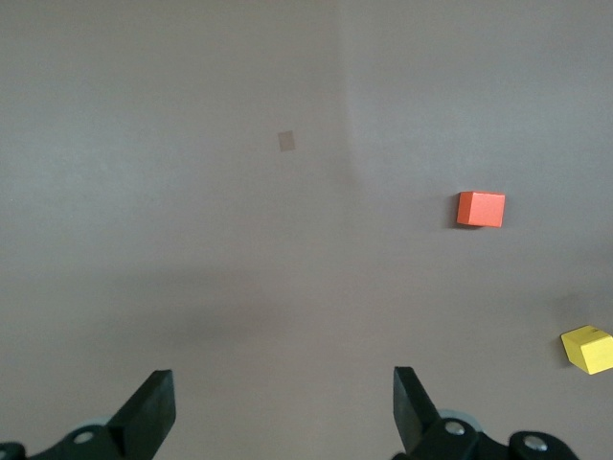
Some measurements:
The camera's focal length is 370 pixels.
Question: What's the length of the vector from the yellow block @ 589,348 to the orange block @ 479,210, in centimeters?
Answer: 27.3 cm.

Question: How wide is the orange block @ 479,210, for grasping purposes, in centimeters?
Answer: 6.3 cm.

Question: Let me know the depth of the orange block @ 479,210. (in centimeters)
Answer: 54.0 cm.

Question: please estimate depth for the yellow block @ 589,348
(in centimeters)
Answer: 55.7 cm.

